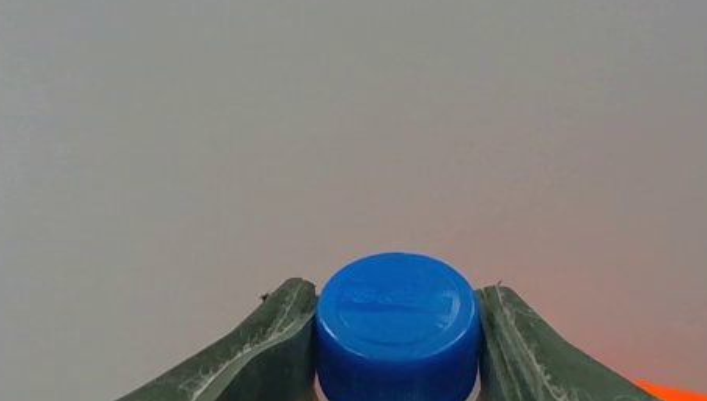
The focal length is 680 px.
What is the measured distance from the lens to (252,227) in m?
0.553

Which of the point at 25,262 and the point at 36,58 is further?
the point at 25,262

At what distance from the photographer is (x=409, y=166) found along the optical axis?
537 mm

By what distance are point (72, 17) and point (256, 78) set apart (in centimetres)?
14.1

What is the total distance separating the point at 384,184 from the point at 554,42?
6.71 inches

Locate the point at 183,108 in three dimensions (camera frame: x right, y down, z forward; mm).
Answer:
(-130, -71, 538)

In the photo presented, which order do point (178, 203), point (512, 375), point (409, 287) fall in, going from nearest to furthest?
point (512, 375) < point (409, 287) < point (178, 203)

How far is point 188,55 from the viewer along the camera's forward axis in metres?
0.526

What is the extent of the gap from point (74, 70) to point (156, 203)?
11.6cm

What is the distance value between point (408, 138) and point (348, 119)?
0.048 metres

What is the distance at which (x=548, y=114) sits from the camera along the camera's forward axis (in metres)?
0.520

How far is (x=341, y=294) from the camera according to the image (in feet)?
0.416

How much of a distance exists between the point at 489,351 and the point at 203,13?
1.494 feet

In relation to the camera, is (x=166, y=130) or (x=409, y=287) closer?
(x=409, y=287)

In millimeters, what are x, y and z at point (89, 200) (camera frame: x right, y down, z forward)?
(-208, 0, 557)

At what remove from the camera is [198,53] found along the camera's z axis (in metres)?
0.525

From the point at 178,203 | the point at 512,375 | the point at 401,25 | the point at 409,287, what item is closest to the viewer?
the point at 512,375

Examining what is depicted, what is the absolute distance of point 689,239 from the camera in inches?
20.82

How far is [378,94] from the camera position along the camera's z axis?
1.722ft

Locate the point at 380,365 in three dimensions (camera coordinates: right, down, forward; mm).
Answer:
(5, 28, 116)

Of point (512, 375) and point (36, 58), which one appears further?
point (36, 58)

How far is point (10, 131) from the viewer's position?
0.541m

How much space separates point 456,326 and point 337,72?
0.421 metres
